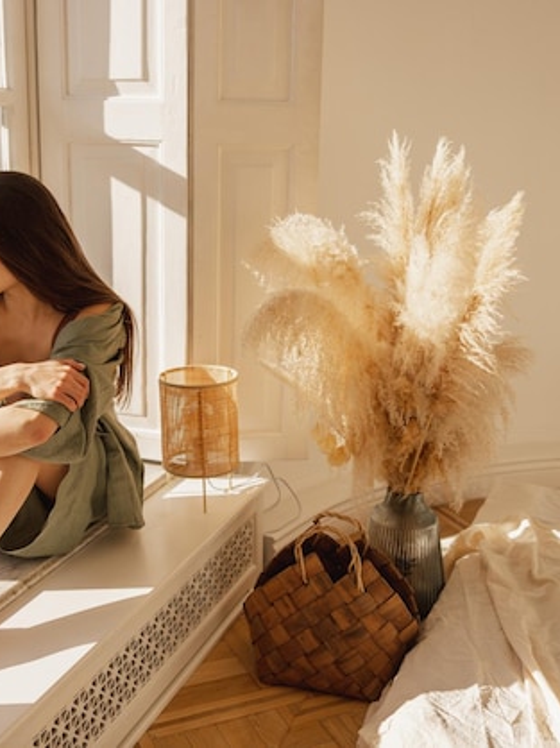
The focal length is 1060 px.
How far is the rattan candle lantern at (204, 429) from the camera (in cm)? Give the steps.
Endpoints: (201, 365), (203, 511)
True size: about 36.5 cm
Apparent size = sqrt((203 - 201)^2 + (511 - 365)^2) = 146 px
Distance = focal length * true size / apparent size = 1060 * 36.5 / 146 = 265.0 cm
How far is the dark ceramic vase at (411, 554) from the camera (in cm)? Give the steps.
Endpoints: (377, 504), (439, 596)
True size: about 28.0 cm
Apparent size = sqrt((439 - 377)^2 + (596 - 504)^2) = 111 px
Distance = focal length * true size / apparent size = 1060 * 28.0 / 111 = 267.4 cm
